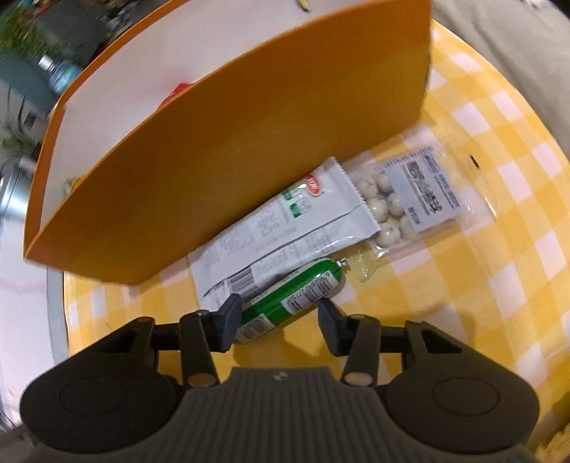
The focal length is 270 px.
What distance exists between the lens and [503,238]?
0.137m

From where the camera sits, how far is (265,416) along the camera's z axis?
0.045 meters

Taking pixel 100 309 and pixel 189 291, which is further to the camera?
pixel 100 309

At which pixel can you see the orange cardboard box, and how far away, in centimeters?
(221,170), 14.2 centimeters

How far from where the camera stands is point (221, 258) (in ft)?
0.612

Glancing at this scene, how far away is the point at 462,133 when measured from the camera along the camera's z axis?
16.4 cm

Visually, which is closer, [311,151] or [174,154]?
[174,154]

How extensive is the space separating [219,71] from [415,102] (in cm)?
13.8

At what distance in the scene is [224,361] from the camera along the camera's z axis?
174 millimetres

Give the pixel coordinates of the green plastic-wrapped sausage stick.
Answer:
(291,297)

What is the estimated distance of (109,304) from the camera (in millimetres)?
221

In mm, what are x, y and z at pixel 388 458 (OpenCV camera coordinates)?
(19, 38, 32)

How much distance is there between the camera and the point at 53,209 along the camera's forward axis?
157mm

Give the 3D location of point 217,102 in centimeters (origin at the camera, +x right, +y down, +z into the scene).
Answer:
(-2.8, -6.0, 10.3)

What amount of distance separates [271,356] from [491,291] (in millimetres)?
154

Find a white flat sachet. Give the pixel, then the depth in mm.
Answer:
[285,227], 174 mm

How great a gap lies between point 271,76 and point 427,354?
12.0 cm

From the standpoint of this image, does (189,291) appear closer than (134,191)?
No

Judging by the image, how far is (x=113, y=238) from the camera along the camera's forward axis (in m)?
0.145

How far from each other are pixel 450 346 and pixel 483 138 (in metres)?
0.182
